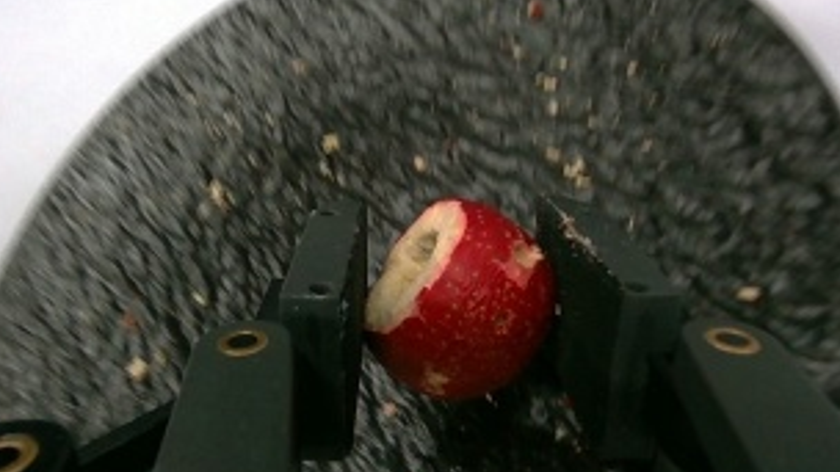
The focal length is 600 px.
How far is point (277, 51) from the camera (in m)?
0.189
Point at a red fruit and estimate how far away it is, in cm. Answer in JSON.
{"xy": [460, 310], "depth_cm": 8.5}
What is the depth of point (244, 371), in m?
0.063
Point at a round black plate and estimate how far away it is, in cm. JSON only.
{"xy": [393, 84], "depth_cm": 16.7}
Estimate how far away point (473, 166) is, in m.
0.143
